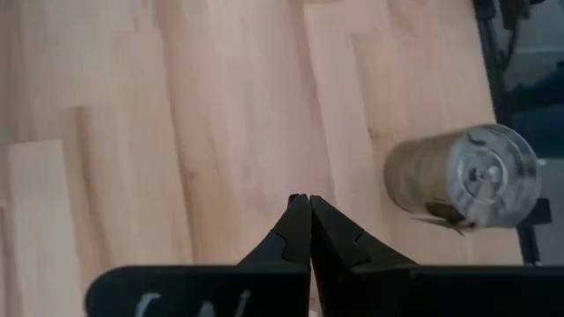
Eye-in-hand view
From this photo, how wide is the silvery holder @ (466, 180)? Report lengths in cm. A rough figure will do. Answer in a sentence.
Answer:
For the silvery holder @ (466, 180), the width is 7 centimeters.
